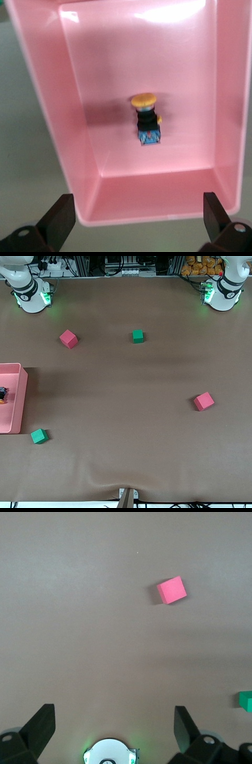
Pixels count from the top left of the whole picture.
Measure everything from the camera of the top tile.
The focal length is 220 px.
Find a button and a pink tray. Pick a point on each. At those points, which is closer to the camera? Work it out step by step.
Button: at (147, 118), depth ≈ 33.7 cm
Pink tray: at (238, 93), depth ≈ 26.5 cm
Compare the depths: 26.5 < 33.7
Answer: pink tray
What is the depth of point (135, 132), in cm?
37.9
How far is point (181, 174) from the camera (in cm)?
40.9
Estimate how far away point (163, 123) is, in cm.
37.2
